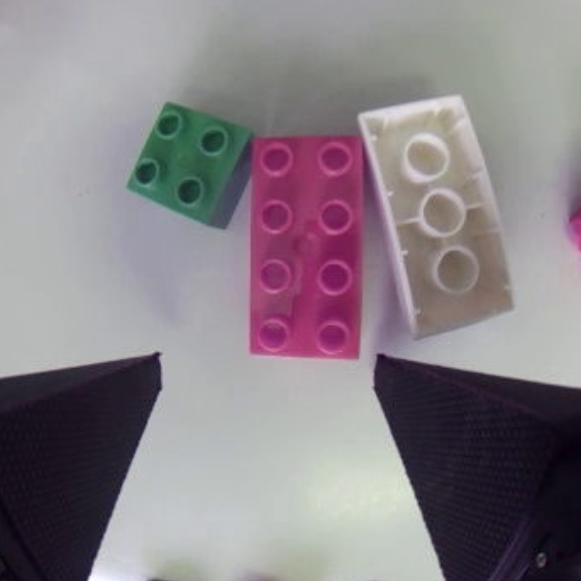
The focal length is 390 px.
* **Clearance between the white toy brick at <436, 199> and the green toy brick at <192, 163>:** 3.2 centimeters
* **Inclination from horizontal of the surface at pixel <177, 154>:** 2 degrees
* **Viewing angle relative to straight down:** 9 degrees
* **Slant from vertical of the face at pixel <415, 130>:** 81 degrees
